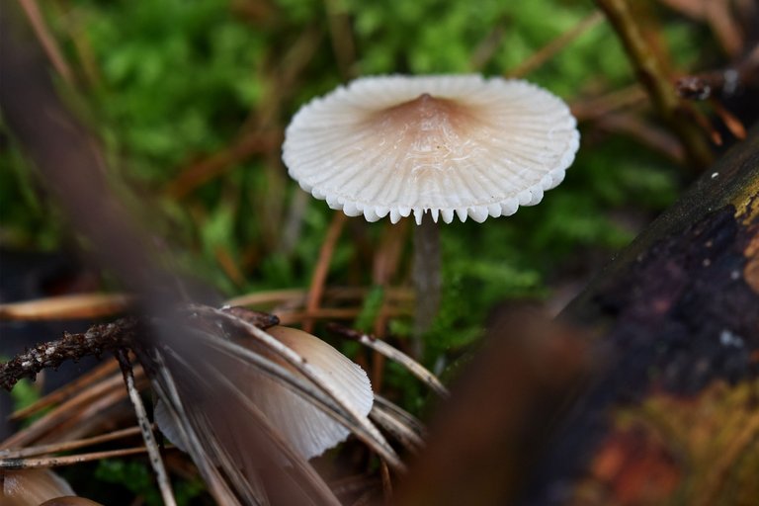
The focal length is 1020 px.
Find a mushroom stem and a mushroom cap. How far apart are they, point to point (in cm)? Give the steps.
Mushroom stem: pixel (426, 278), depth ≈ 9.2 cm
Mushroom cap: pixel (431, 146), depth ≈ 8.2 cm
Gap in the image plane ≈ 1.1 cm
Depth gap = 9.2 - 8.2 = 1.0 cm
Distance = √(gap in the image plane² + depth gap²) = √(1.1² + 1.0²) = 1.5 cm
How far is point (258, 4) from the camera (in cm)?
12.4
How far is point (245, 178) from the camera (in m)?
0.118
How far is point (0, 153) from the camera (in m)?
0.116
